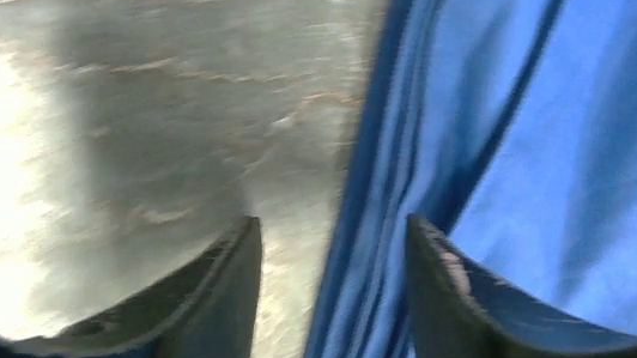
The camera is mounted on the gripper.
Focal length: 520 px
For the fingertips to be even with the cloth near column 600, row 116, the arm must advance 34 millimetres.
In the left-right direction, the cloth near column 600, row 116 is displaced from the claw by 85 millimetres right.
